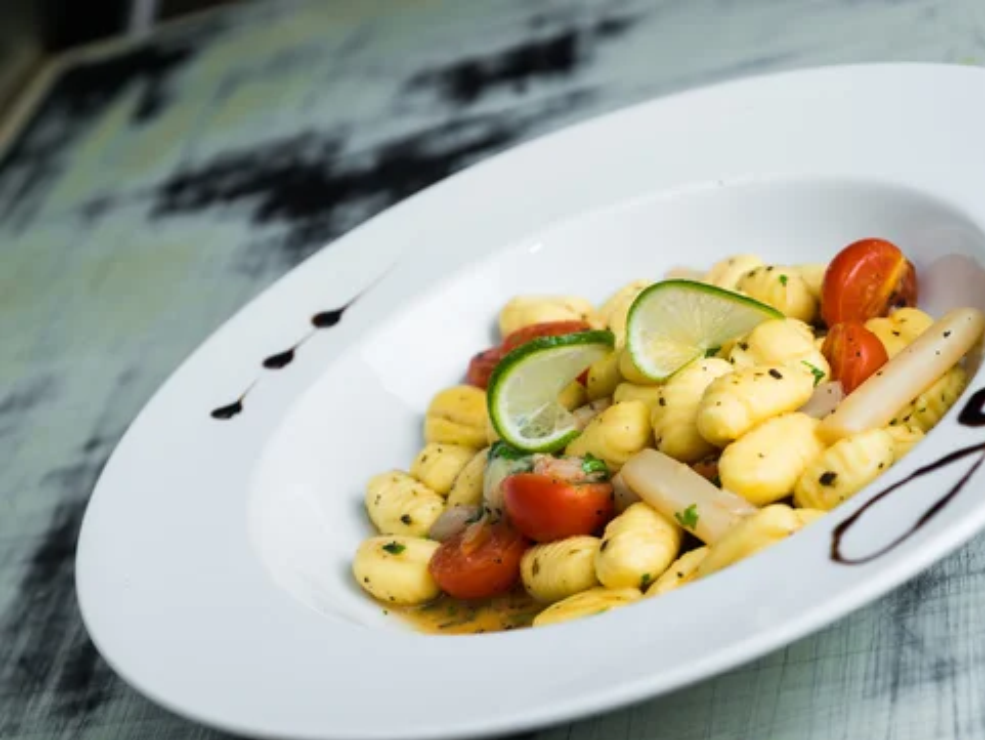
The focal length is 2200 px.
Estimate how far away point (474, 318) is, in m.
0.609
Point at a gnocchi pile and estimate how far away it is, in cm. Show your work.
Position in the image: (660, 443)
Opposite edges: (359, 579), (979, 314)
Apparent size = √((979 − 359)² + (579 − 314)²) = 674 px
Physical size ≈ 16.0 cm
Depth = focal length × physical size ÷ apparent size = 2200 × 16.0 ÷ 674 = 52.2 cm
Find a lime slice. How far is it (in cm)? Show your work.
Position in the image: (687, 324)
Opposite edges: (627, 341), (775, 308)
Apparent size = √((775 − 627)² + (341 − 308)²) = 152 px
Physical size ≈ 3.7 cm
Depth = focal length × physical size ÷ apparent size = 2200 × 3.7 ÷ 152 = 53.6 cm
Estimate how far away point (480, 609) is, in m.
0.530
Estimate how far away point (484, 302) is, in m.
0.609
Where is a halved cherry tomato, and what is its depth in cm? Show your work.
Position in the image: (512, 343)
Opposite edges: (465, 374), (586, 322)
Apparent size = √((586 − 465)² + (374 − 322)²) = 132 px
Physical size ≈ 3.5 cm
Depth = focal length × physical size ÷ apparent size = 2200 × 3.5 ÷ 132 = 58.3 cm
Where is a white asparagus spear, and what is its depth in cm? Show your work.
Position in the image: (906, 376)
Opposite edges: (822, 441), (983, 314)
Apparent size = √((983 − 822)² + (441 − 314)²) = 205 px
Physical size ≈ 4.7 cm
Depth = focal length × physical size ÷ apparent size = 2200 × 4.7 ÷ 205 = 50.4 cm
